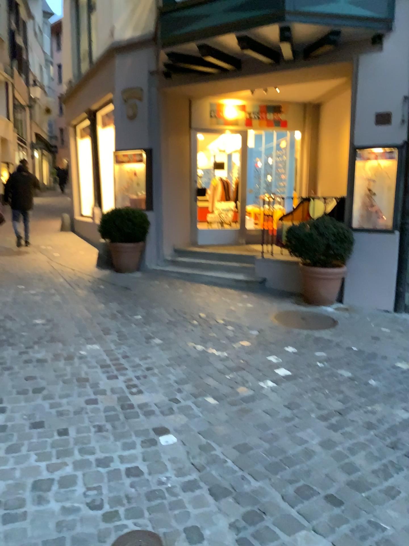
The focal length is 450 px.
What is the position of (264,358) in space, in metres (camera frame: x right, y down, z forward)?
(0.49, 0.74, 3.64)

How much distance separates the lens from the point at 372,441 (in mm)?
2469

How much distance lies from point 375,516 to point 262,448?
634 mm

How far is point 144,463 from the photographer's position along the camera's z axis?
2.19m

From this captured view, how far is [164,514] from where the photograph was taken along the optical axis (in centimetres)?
186

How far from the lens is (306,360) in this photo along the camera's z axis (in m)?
3.64

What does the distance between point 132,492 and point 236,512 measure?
46 cm

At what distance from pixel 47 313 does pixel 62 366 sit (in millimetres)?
1449

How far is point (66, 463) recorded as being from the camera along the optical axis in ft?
7.11

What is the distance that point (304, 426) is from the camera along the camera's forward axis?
2604 millimetres

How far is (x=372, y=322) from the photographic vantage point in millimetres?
4754

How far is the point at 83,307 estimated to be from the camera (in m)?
4.90

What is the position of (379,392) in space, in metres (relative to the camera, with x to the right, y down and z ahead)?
(1.21, 0.86, 3.09)

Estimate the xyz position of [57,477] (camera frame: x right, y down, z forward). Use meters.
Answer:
(-0.67, 0.96, 2.05)

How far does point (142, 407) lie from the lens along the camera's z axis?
9.07 ft

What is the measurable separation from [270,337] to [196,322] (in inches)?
30.8

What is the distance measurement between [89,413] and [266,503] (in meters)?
1.20
